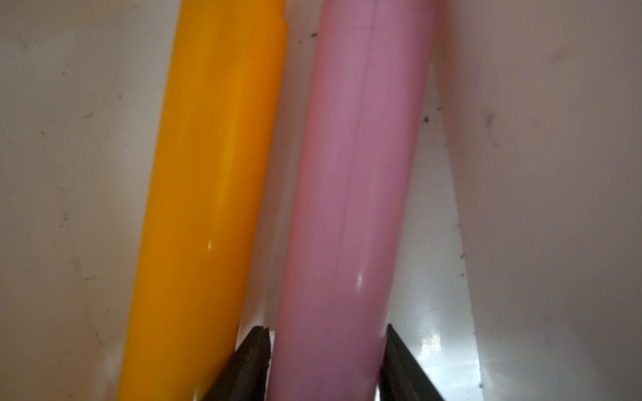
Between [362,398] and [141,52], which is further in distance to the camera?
[141,52]

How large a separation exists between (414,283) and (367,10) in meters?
0.093

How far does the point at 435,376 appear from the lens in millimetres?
107

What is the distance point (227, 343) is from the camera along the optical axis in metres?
0.079

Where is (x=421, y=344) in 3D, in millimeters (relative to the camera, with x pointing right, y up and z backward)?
(43, -58, -107)

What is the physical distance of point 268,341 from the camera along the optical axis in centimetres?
8.3

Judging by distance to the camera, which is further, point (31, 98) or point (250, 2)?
point (31, 98)

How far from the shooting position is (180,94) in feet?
0.235

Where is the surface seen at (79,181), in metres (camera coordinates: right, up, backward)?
(-0.100, 0.008, -0.103)

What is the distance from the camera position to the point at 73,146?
0.340ft

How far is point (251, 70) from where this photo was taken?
75 millimetres

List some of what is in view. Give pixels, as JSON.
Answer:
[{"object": "orange cylinder", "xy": [209, 188]}, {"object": "pink microphone", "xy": [354, 171]}]

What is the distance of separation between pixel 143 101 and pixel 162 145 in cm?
5.2

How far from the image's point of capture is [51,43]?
0.103m

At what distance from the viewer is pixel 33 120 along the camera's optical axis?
0.096 m

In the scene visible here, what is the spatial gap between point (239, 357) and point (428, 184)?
88 millimetres

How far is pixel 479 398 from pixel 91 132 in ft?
0.655
